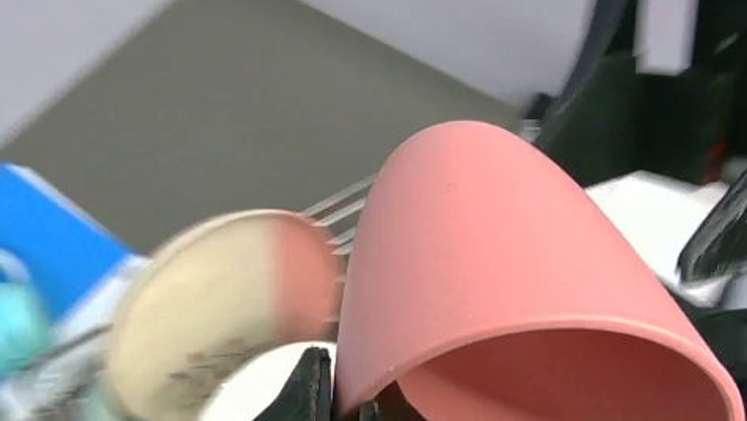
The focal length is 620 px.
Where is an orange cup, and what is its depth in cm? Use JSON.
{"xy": [499, 299], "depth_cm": 10.2}
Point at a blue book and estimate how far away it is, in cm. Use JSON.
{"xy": [71, 255], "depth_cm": 63.5}
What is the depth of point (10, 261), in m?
0.589
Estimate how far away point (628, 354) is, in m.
0.143
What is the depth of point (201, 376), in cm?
51.0
